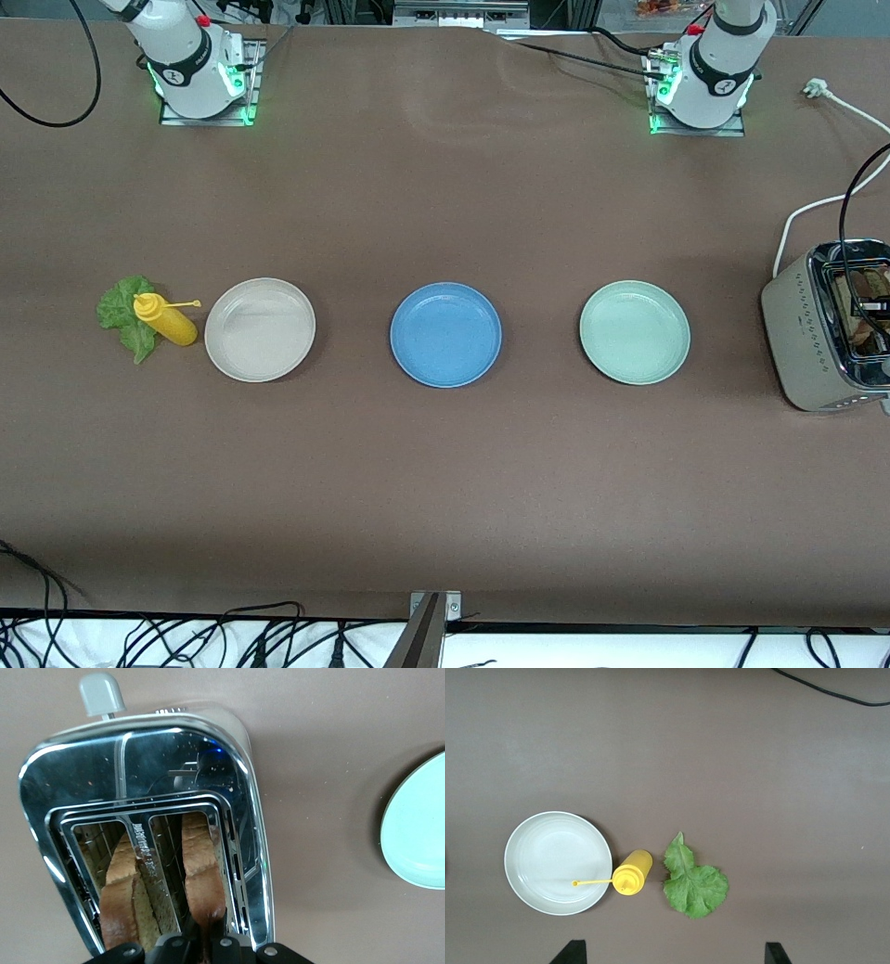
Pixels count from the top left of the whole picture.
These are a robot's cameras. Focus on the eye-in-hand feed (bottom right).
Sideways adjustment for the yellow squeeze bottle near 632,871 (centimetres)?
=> 8.3 cm left
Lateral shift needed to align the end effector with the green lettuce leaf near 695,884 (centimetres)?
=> 0.9 cm right
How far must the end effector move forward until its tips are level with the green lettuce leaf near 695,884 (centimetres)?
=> Approximately 41.8 cm
